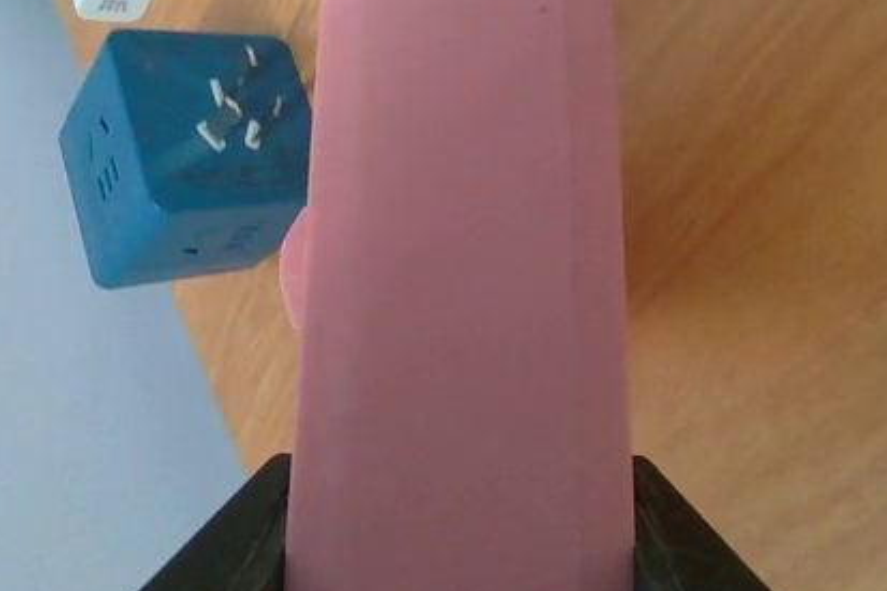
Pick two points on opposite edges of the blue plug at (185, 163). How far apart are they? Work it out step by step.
Physical size ≈ 7.6 cm
Edges: (185, 33), (185, 276)
Size in the image = 276 - 33 = 243 px
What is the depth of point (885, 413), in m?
0.144
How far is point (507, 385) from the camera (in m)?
0.070
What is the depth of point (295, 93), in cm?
26.6
